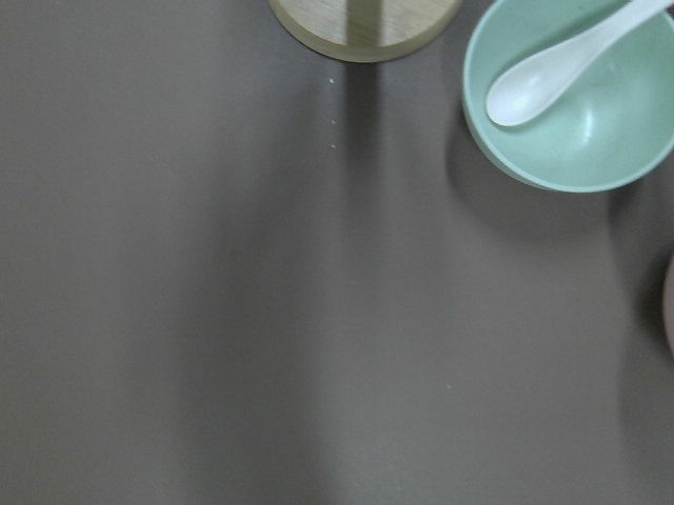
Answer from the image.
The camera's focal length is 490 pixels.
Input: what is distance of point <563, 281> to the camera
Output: about 13.1 inches
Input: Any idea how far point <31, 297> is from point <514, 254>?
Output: about 13.1 inches
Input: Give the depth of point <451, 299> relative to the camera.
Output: about 13.1 inches
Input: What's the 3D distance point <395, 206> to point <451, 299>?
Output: about 2.9 inches
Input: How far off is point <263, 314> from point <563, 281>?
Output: about 8.1 inches
